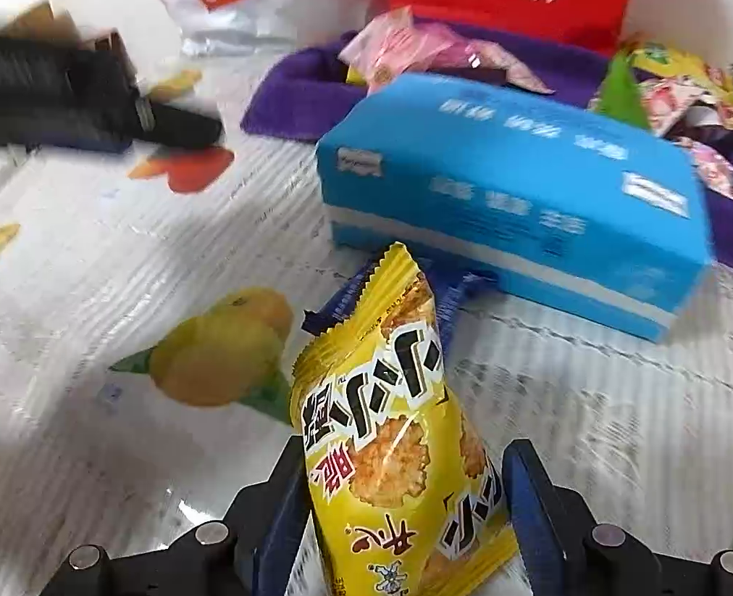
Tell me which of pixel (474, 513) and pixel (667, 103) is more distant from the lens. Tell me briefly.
Pixel (667, 103) is more distant.
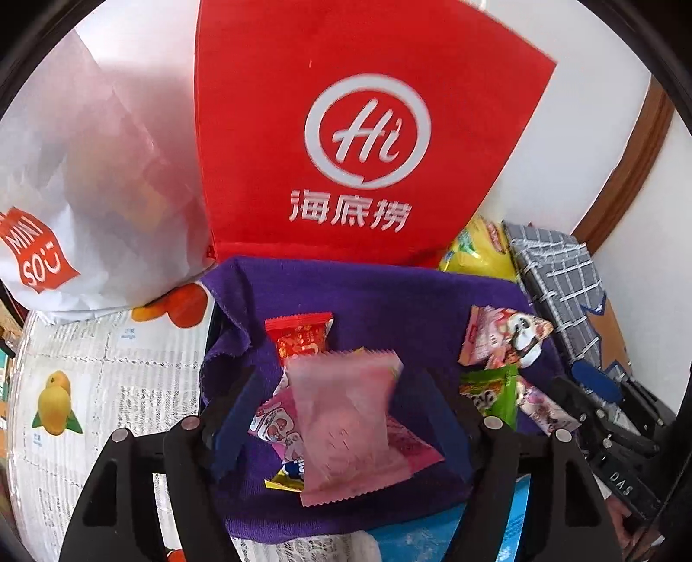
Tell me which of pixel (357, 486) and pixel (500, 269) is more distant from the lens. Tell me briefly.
Pixel (500, 269) is more distant.
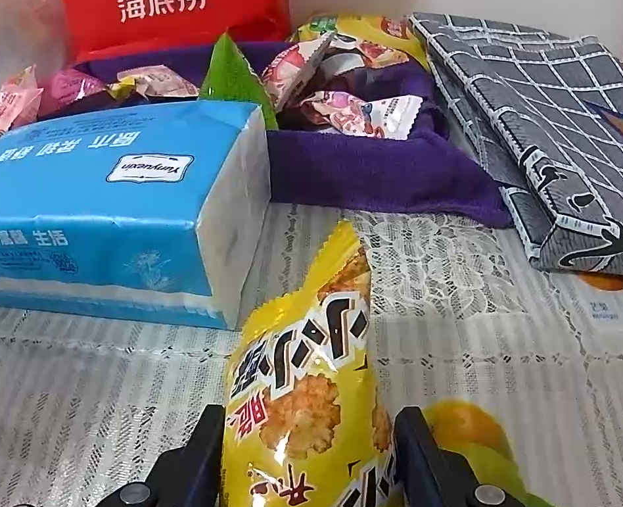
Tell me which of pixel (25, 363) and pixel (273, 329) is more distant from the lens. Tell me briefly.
Pixel (25, 363) is more distant.
